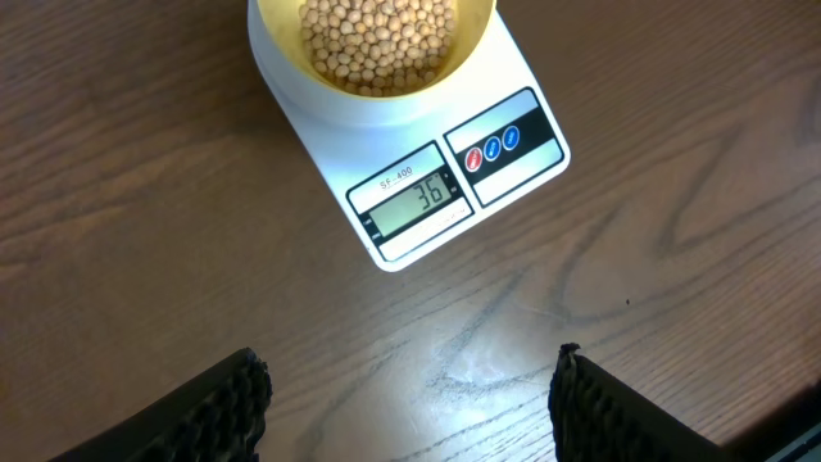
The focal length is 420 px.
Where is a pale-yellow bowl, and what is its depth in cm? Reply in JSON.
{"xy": [289, 26], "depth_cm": 22.4}
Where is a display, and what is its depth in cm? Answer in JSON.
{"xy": [426, 194], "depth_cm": 27.1}
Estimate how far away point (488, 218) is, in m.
0.293
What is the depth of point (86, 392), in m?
0.273
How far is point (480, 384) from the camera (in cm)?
29.4
